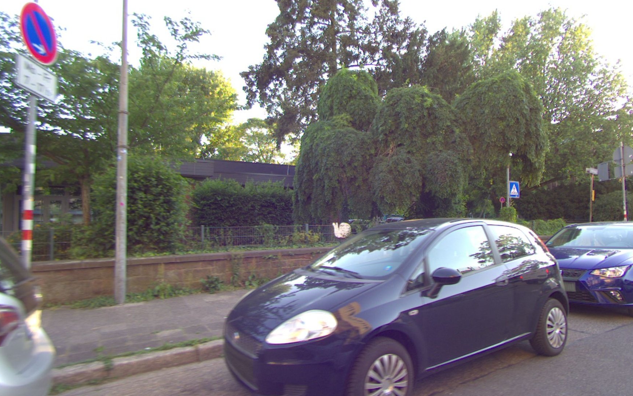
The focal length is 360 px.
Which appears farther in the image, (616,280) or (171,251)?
(171,251)

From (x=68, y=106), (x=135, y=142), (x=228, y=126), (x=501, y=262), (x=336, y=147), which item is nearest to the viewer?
(x=501, y=262)

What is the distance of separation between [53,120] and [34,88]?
645 cm

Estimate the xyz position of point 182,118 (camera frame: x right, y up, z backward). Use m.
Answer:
(-3.88, 2.21, -10.46)

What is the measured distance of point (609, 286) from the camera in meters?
5.20

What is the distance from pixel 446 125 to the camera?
10.6 m

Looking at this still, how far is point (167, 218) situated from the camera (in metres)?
7.00

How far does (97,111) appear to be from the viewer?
30.2 ft

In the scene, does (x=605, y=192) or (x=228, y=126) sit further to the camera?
(x=228, y=126)

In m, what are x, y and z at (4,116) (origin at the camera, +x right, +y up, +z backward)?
(-7.04, 1.76, -8.22)

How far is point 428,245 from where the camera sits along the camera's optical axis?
3.18 m

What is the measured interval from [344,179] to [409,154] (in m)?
2.10

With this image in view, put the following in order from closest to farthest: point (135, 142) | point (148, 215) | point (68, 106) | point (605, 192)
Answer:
point (148, 215), point (68, 106), point (135, 142), point (605, 192)

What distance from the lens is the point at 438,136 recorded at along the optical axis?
10527 mm

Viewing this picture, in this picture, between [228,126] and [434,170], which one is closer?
[434,170]

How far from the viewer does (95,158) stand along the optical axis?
931 centimetres

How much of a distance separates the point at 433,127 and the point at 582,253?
5.79 meters

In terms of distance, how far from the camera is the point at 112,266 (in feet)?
19.1

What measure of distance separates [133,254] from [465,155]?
895cm

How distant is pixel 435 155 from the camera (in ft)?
34.1

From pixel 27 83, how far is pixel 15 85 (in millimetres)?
186

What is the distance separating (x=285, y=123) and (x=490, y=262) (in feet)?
45.7

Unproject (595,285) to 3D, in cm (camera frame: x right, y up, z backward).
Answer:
(413, -125, -525)
